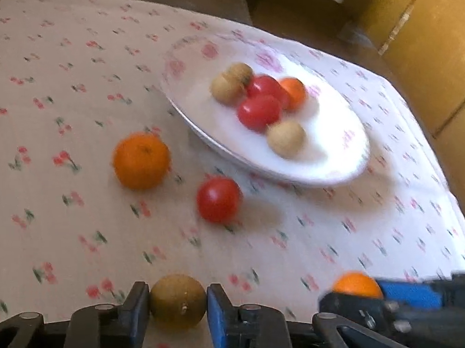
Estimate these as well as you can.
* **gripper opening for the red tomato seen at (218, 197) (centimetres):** 2.7
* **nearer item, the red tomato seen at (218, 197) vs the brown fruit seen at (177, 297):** brown fruit
